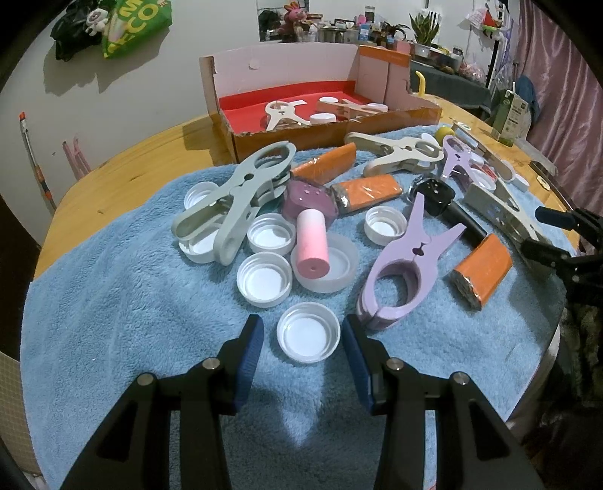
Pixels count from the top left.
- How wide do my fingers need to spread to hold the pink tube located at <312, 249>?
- 0.6 inches.
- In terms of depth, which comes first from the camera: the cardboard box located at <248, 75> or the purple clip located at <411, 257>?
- The purple clip.
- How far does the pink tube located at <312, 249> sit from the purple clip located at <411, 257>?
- 2.4 inches.
